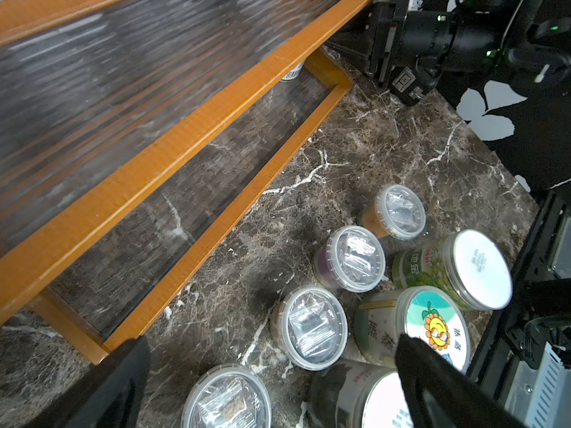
> Work out how far the surface at <439, 217> is from the camera's viewpoint. Roughly is fine.
Around 457 mm
> is the surface at <181, 147> closer than 60 mm to the camera
True or false?
False
> I need the actual distance from the surface at <181, 147> to the surface at <439, 217>, not the on-screen one. Roughly is fine.
Around 453 mm
> Is the surface at <190, 196> nearer the camera than the surface at <357, 404> is? True or false?
False
> Along the viewing direction, how far away is the surface at <449, 286>? Roughly is fine.
Around 301 mm
